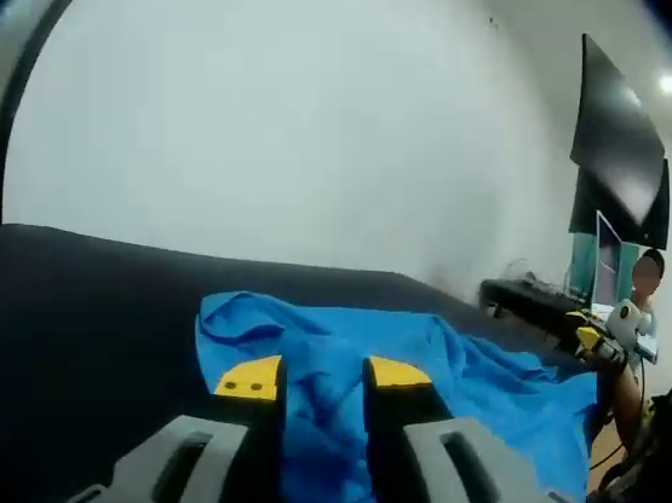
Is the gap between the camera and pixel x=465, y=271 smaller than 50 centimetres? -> No
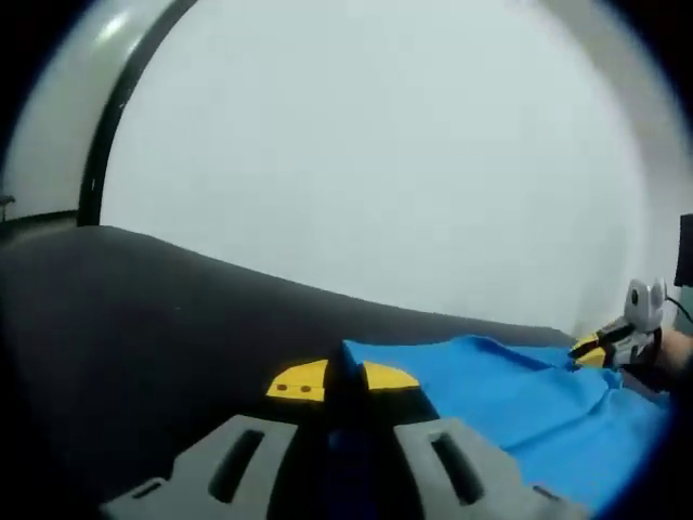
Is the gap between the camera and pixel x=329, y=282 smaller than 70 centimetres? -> Yes
